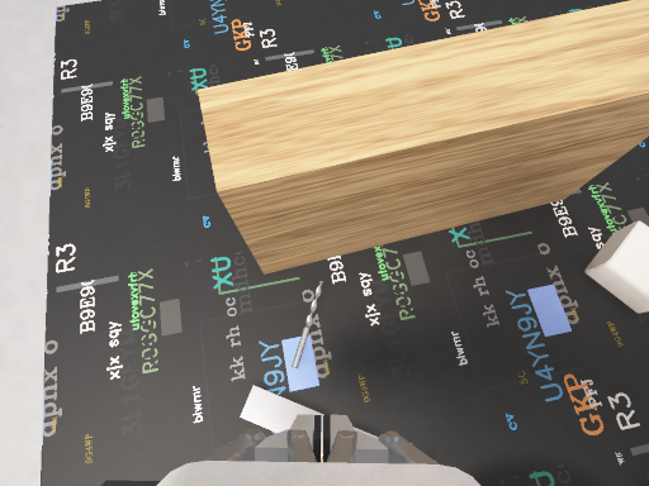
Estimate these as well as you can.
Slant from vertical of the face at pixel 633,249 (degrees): 90 deg
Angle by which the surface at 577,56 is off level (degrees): 0 deg
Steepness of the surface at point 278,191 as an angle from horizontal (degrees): 90 deg
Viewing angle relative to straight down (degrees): 19 deg
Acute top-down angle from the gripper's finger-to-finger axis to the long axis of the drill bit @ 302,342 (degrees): 74 deg
